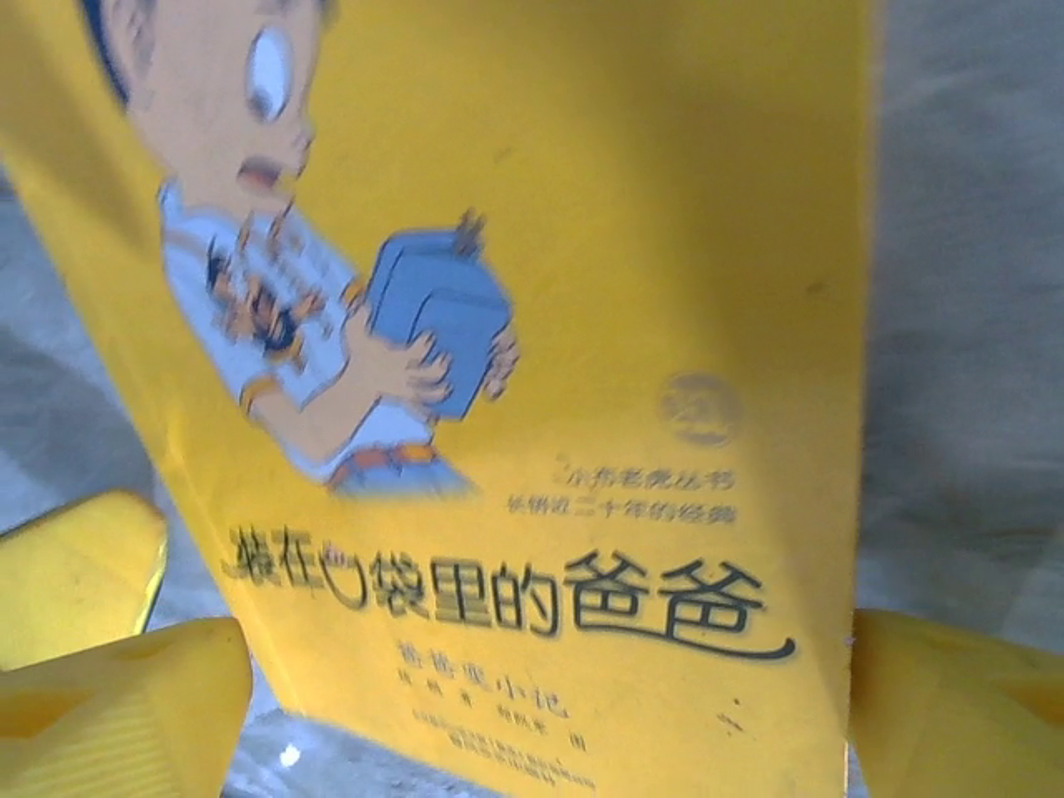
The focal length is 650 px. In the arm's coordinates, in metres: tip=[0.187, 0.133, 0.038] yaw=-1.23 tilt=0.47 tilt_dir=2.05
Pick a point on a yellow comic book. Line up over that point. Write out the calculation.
Yellow comic book: at (467, 298)
Going straight down, the gripper lands at: (573, 591)
Offset right in the picture ≈ -0.016 m
Offset up in the picture ≈ 0.046 m
Picture right, in the arm's axes = (cos(yaw), sin(yaw)) = (cos(-1.23), sin(-1.23)) = (0.334, -0.942)
Picture up, in the arm's axes = (-sin(yaw), cos(yaw)) = (0.942, 0.334)
Move = offset right × picture right + offset up × picture up = -0.016 × (0.334, -0.942) + 0.046 × (0.942, 0.334) = (0.038, 0.030) m
Goal = tip + move = (0.187, 0.133) + (0.038, 0.030) = (0.225, 0.163) m
Distance to move = √(0.038² + 0.030²) = 0.048 m
Lined up before moving (within 0.02 m)? 0.048 ≥ 0.02, so no
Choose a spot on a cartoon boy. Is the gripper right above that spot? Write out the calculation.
Cartoon boy: at (211, 75)
Going straight down, the gripper lands at: (573, 591)
Offset right in the picture ≈ -0.055 m
Offset up in the picture ≈ 0.073 m
Picture right, in the arm's axes = (cos(yaw), sin(yaw)) = (cos(-1.23), sin(-1.23)) = (0.334, -0.942)
Picture up, in the arm's axes = (-sin(yaw), cos(yaw)) = (0.942, 0.334)
Move = offset right × picture right + offset up × picture up = -0.055 × (0.334, -0.942) + 0.073 × (0.942, 0.334) = (0.050, 0.076) m
Goal = tip + move = (0.187, 0.133) + (0.050, 0.076) = (0.237, 0.209) m
Distance to move = √(0.050² + 0.076²) = 0.091 m
Lined up (within 0.02 m)? 0.091 ≥ 0.02, so no
